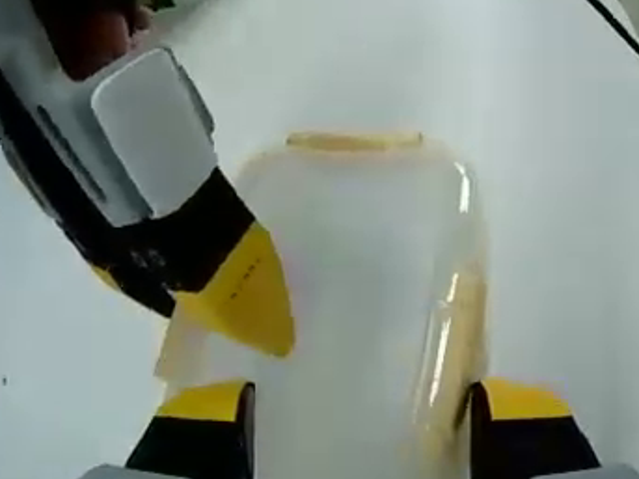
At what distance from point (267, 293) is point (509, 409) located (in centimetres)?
7.1

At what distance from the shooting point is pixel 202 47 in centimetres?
43.5

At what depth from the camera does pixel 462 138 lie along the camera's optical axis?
22.9cm

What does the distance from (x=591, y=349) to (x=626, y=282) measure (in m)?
0.040

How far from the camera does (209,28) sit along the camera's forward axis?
45.6cm

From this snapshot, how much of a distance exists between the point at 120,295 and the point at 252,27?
1.049 feet

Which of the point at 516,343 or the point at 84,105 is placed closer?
the point at 84,105

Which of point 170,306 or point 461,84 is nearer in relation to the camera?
point 170,306

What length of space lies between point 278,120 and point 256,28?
0.174 metres

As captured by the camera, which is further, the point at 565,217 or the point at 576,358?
the point at 565,217

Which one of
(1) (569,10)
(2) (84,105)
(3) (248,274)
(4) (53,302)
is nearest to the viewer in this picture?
(2) (84,105)

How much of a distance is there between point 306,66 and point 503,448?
328 mm

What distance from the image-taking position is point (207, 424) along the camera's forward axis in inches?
3.25

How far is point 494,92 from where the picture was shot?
0.768 feet

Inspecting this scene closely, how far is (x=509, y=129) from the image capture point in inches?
8.57

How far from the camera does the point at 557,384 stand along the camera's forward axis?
151 mm

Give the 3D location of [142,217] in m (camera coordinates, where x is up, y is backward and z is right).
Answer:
(0.004, -0.078, -0.038)

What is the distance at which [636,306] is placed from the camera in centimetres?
14.6

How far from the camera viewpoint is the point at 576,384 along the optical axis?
5.78 inches

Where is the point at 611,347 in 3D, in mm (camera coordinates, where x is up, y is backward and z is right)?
(-56, -145, 135)

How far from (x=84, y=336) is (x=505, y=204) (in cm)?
34.8

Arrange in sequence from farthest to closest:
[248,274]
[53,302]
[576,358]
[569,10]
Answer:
[53,302] > [569,10] > [576,358] > [248,274]

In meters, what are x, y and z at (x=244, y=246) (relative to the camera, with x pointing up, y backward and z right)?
(-0.002, -0.099, -0.019)
